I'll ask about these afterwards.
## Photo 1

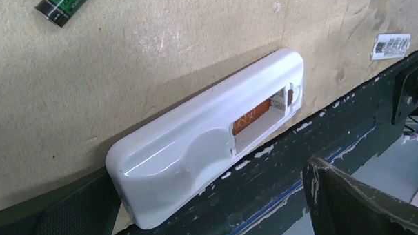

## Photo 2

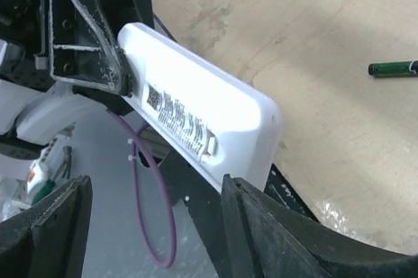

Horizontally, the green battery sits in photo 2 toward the right.
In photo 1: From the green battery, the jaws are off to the right as seen in the photo.
